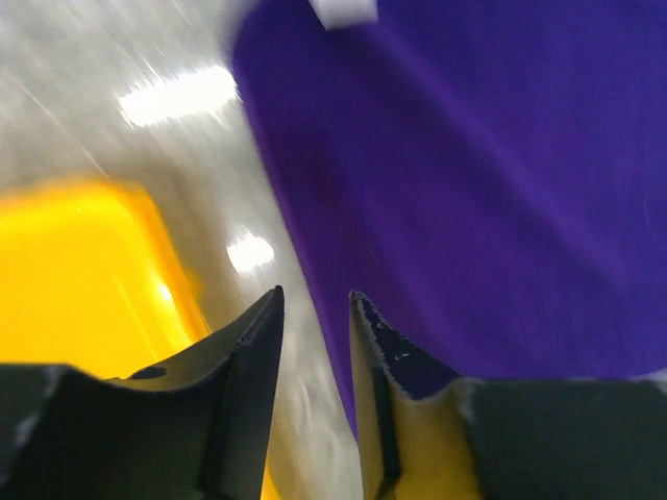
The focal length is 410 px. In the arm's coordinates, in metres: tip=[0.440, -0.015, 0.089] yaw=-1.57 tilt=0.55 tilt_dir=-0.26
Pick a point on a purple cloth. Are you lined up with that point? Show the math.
Purple cloth: pixel (464, 151)
Where the gripper would land: (300, 236)
Offset right in the picture: about 0.087 m
Offset up in the picture: about 0.044 m
Picture right, in the arm's axes = (cos(yaw), sin(yaw)) = (cos(-1.57), sin(-1.57)) = (0.001, -1.000)
Picture up, in the arm's axes = (-sin(yaw), cos(yaw)) = (1.000, 0.001)
Move = offset right * picture right + offset up * picture up = 0.087 * (0.001, -1.000) + 0.044 * (1.000, 0.001) = (0.044, -0.087) m
Target = tip + move = (0.440, -0.015) + (0.044, -0.087) = (0.484, -0.102) m
Length of the move = sqrt(0.044^2 + (-0.087)^2) = 0.097 m
Lined up (within 0.02 m)? 0.097 >= 0.02, so no
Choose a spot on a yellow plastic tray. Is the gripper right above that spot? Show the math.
Yellow plastic tray: pixel (98, 297)
Where the gripper would land: (300, 236)
Offset right in the picture: about -0.109 m
Offset up in the picture: about -0.030 m
Picture right, in the arm's axes = (cos(yaw), sin(yaw)) = (cos(-1.57), sin(-1.57)) = (0.001, -1.000)
Picture up, in the arm's axes = (-sin(yaw), cos(yaw)) = (1.000, 0.001)
Move = offset right * picture right + offset up * picture up = -0.109 * (0.001, -1.000) + (-0.030) * (1.000, 0.001) = (-0.030, 0.109) m
Target = tip + move = (0.440, -0.015) + (-0.030, 0.109) = (0.410, 0.094) m
Length of the move = sqrt((-0.030)^2 + 0.109^2) = 0.113 m
Lined up (within 0.02 m)? 0.113 >= 0.02, so no
